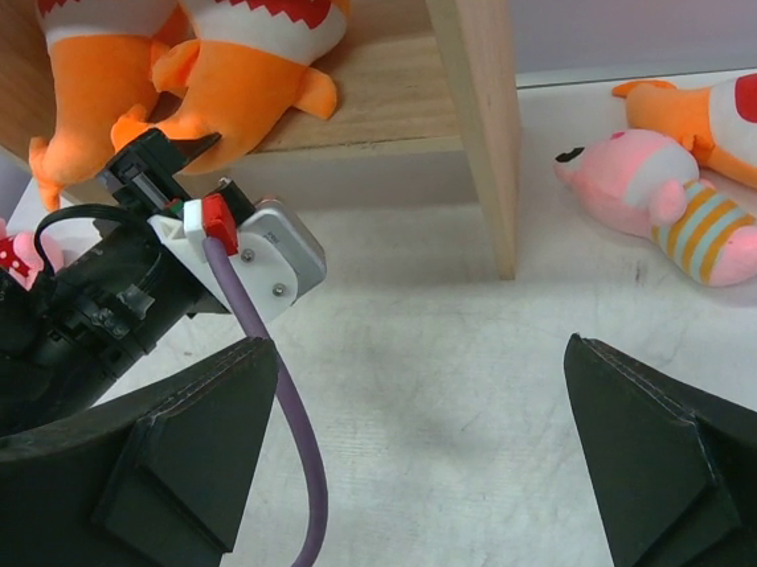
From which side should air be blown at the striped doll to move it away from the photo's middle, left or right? Left.
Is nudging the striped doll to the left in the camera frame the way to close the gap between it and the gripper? Yes.
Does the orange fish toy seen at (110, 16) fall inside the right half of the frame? No.
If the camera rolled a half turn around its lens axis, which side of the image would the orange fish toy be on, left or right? Right.
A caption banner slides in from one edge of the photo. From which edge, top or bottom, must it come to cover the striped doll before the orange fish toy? Bottom.
